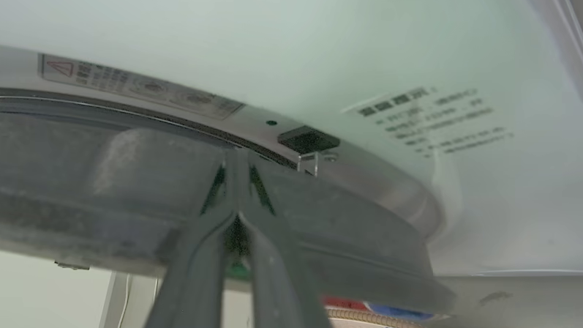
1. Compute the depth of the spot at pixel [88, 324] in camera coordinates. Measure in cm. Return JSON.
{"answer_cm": 105.5}
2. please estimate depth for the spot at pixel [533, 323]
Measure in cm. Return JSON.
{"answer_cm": 51.7}
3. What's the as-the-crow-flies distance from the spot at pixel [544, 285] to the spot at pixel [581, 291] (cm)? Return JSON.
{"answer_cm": 3.8}
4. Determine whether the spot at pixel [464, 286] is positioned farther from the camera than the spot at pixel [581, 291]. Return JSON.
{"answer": true}
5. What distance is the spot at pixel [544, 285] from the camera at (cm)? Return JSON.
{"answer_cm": 52.0}
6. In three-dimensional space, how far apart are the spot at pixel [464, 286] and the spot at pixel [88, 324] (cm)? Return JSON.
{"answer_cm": 104.4}
